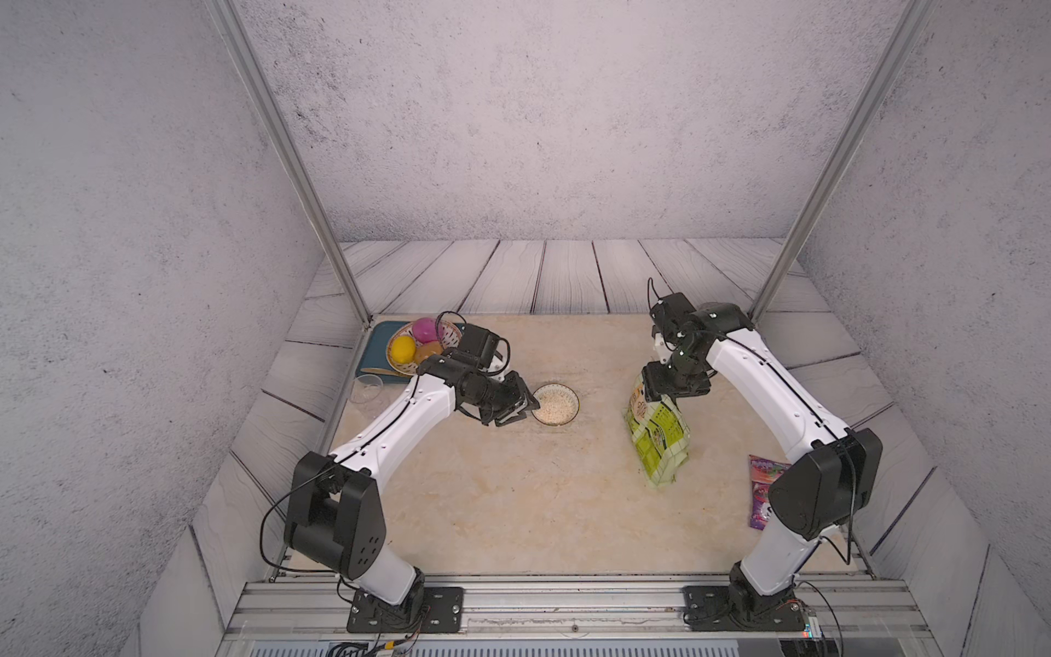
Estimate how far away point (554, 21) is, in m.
0.737
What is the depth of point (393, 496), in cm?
89.5
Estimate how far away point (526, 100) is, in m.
0.836
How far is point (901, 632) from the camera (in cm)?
72.1
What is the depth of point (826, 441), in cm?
46.2
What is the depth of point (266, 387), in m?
0.820
